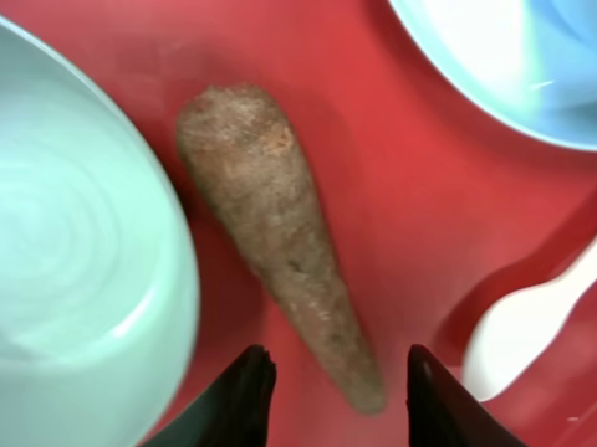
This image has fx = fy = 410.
In the gripper frame, the vertical correction needed to align with the red tray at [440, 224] is five millimetres up.
The brown food scrap sits forty millimetres from the gripper's fingertips.
Laterally, the pale green bowl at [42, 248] lies away from the gripper tips by ninety-five millimetres to the left.
The axial distance from the jaws to the pale green bowl is forty-one millimetres.
